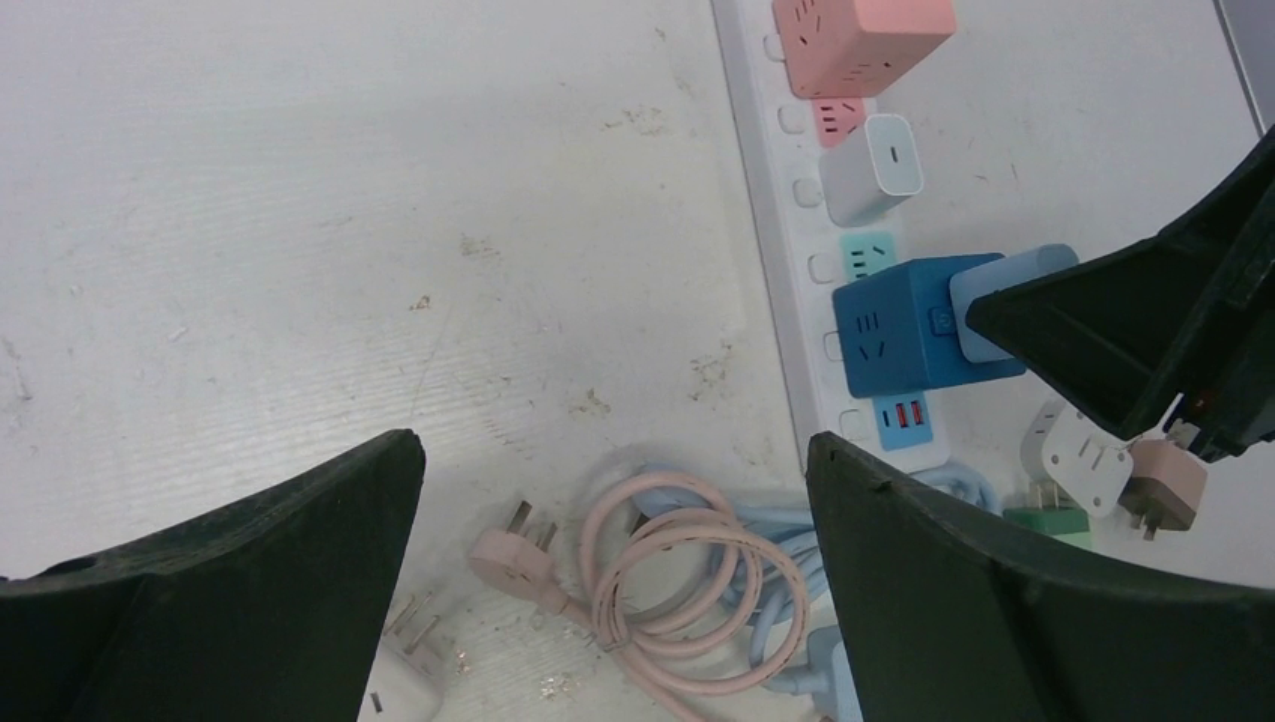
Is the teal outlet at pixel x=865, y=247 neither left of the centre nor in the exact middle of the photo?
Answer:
Yes
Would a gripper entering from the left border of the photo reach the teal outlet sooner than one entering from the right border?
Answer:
No
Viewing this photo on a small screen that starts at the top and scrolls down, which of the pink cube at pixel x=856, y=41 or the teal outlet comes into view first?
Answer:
The pink cube
